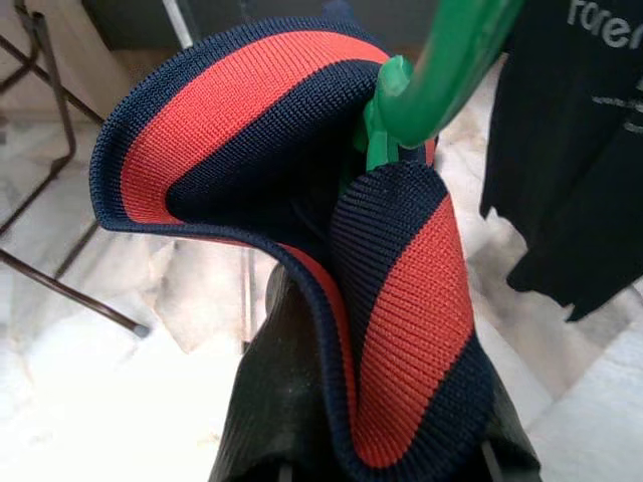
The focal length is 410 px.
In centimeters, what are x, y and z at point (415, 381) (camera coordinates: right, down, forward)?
(1.2, 1.8, 5.3)

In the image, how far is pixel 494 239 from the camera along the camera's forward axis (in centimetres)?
88.7

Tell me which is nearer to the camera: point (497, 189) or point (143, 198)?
point (143, 198)

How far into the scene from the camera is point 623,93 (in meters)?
0.418

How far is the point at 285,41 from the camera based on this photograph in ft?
0.233

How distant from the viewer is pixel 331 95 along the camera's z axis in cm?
7.2

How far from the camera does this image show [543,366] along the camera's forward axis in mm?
725

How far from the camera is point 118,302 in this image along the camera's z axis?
92.4 centimetres

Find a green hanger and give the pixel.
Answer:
(422, 75)

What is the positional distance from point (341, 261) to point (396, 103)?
2.6 cm

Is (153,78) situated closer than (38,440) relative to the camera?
Yes

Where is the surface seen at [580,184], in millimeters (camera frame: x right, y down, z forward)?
(323, -73, 515)

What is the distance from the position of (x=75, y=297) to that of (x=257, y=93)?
2.995 ft

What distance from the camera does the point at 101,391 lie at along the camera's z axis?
0.809 m

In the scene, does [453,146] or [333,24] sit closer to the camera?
[333,24]

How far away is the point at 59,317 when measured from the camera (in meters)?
0.924

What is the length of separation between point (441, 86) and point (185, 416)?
0.829 m
